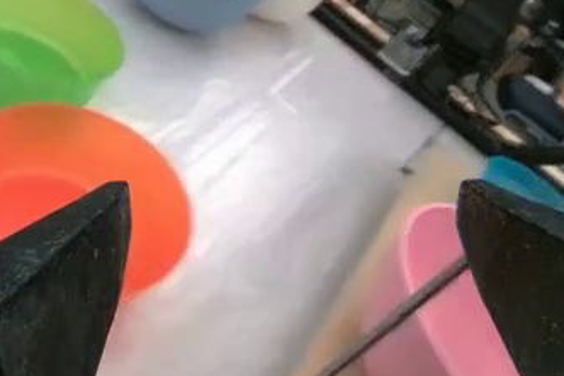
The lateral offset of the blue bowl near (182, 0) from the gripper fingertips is 0.07m to the left.
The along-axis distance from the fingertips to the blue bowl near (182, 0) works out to 0.38m.
